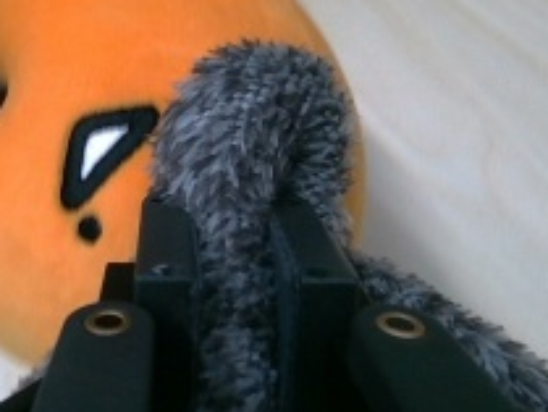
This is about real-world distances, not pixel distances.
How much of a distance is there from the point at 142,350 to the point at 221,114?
4.7 cm

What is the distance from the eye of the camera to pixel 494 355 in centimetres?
9.0

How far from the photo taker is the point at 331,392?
0.079 meters

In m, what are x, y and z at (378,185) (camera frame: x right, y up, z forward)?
(0.035, 0.007, 0.208)

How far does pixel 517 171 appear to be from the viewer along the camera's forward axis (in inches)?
8.15

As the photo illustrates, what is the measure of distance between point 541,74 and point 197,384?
19.3 centimetres

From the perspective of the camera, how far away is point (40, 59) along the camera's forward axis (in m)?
0.130

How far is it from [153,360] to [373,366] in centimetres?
2.4

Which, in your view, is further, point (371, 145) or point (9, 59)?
point (371, 145)

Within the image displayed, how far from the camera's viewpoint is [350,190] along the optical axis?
122mm

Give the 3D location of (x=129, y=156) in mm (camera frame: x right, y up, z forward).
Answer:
(-28, 9, 106)

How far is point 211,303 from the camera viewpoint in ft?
0.276

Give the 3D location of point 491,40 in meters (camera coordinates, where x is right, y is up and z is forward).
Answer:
(0.081, 0.063, 0.234)

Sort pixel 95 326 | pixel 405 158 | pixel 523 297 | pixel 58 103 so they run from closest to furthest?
pixel 95 326
pixel 58 103
pixel 523 297
pixel 405 158

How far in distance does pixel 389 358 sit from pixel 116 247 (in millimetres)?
54

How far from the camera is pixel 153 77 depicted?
0.364ft

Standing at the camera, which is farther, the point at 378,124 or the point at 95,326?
the point at 378,124

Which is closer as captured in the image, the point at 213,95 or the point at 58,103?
the point at 213,95

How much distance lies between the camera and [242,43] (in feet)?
0.370

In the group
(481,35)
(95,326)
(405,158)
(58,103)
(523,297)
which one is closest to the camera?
(95,326)

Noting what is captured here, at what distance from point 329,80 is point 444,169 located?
0.104 meters

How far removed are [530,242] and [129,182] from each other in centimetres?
14.0

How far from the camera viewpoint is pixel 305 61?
11.2 centimetres
